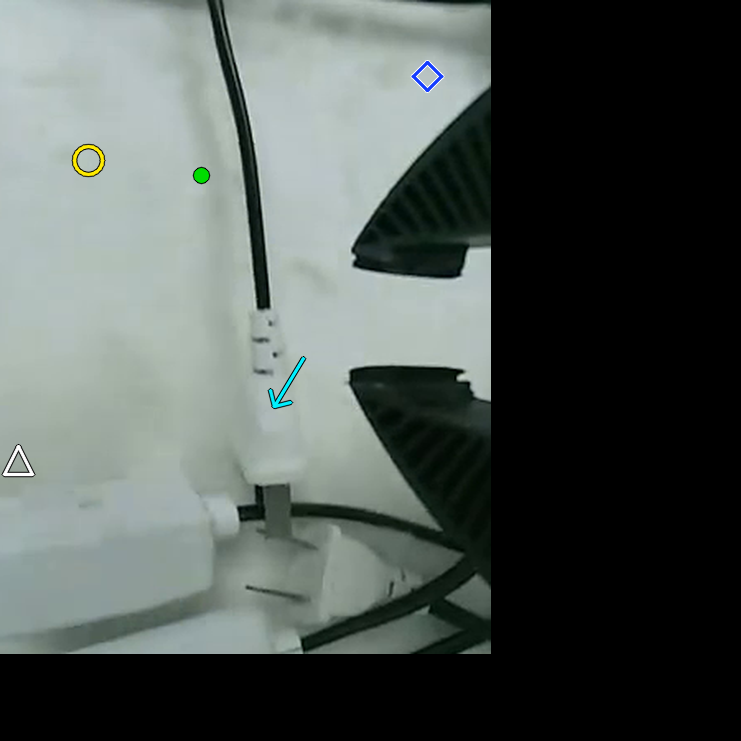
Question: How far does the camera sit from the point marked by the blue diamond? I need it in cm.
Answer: 19 centimetres or so.

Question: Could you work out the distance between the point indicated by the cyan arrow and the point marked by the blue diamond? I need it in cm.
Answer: ~9 centimetres

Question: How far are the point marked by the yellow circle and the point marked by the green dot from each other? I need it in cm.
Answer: It comes to 3 centimetres.

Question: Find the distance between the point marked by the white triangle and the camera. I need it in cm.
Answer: I'd say 18 centimetres.

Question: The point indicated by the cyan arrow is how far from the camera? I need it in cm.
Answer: Roughly 18 centimetres.

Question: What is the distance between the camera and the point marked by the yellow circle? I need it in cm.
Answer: The depth is 18 centimetres.

